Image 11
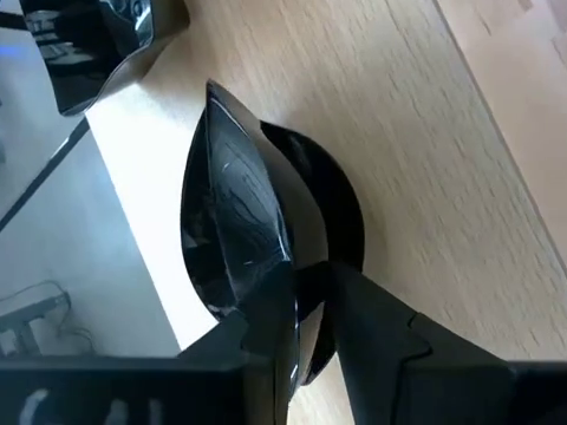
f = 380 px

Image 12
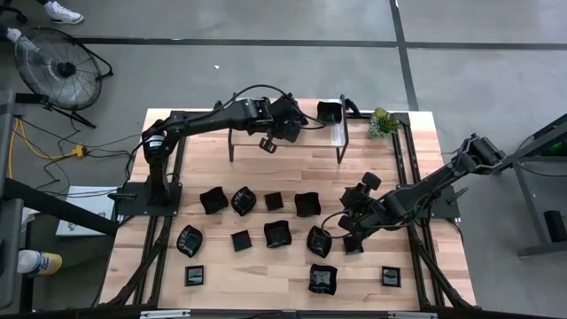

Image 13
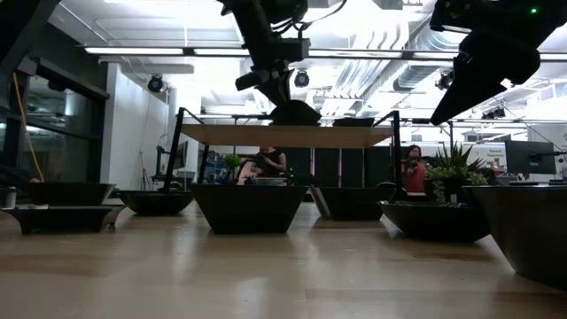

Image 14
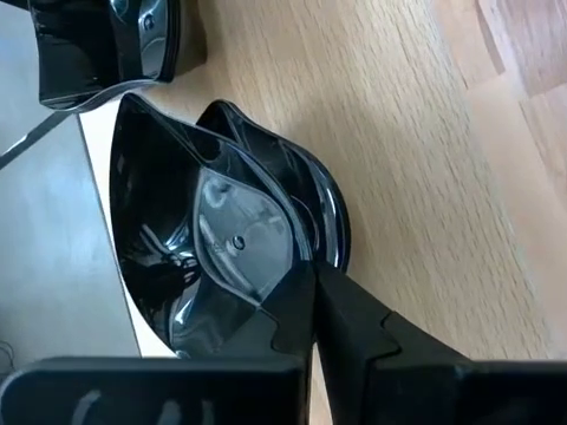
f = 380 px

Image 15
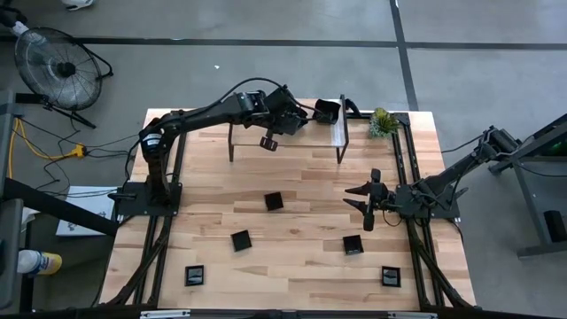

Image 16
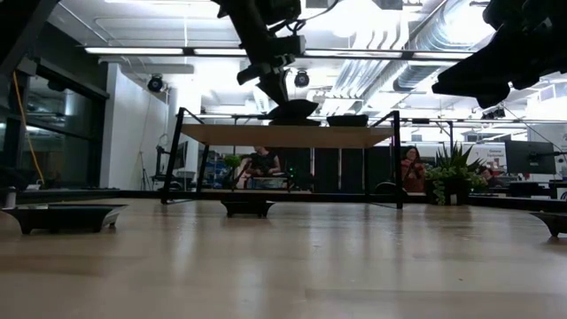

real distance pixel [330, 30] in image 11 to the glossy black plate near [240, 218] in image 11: 2.9in
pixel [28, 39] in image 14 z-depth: 72.4in
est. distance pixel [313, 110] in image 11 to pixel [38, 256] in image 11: 123.9in
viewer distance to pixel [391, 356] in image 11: 2.5in
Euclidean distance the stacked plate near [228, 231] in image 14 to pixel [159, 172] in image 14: 1.5in
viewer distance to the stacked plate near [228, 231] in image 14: 5.4in
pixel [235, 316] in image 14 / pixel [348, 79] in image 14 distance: 8.7in
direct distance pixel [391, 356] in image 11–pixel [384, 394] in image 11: 0.3in
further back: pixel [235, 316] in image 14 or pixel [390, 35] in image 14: Pixel [390, 35] in image 14
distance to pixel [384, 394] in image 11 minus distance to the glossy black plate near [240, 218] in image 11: -1.8in
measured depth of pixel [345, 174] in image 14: 11.7in
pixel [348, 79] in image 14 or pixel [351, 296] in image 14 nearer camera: Pixel [351, 296] in image 14
